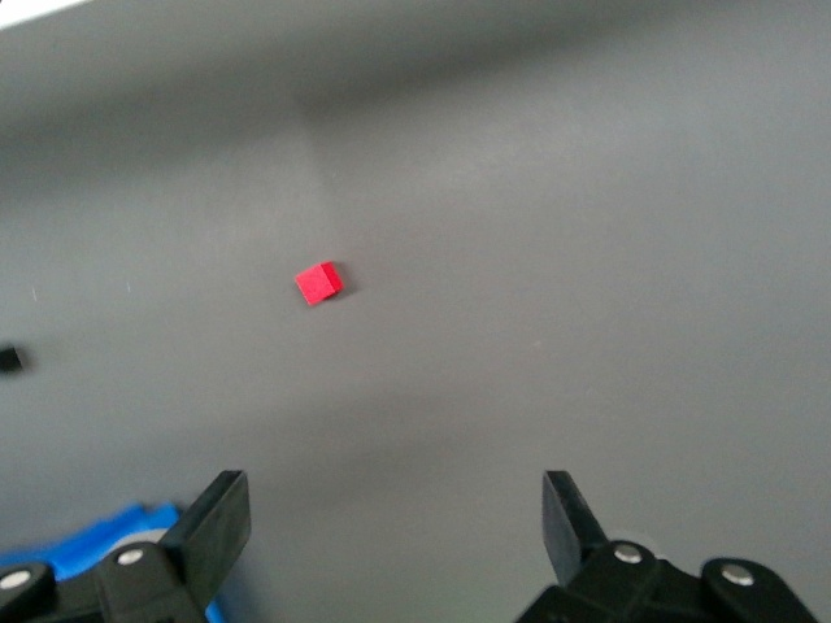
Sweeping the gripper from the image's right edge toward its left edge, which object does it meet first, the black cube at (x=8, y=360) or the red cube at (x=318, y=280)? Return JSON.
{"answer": "the red cube"}
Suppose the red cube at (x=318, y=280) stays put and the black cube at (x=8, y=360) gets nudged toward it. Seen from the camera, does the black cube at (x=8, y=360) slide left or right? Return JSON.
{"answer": "right"}
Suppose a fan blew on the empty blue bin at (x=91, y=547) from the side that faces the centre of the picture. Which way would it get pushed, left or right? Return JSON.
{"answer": "left"}
